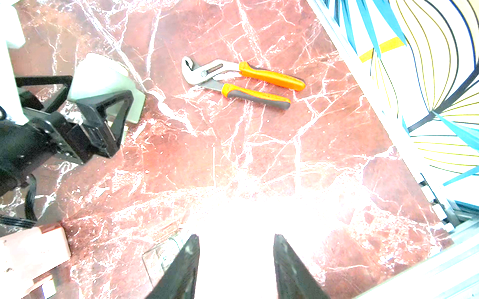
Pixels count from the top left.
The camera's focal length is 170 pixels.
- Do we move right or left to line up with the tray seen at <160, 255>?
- Left
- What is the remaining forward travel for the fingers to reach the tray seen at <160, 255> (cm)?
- 10.5 cm
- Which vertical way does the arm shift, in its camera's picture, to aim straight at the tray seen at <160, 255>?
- Down
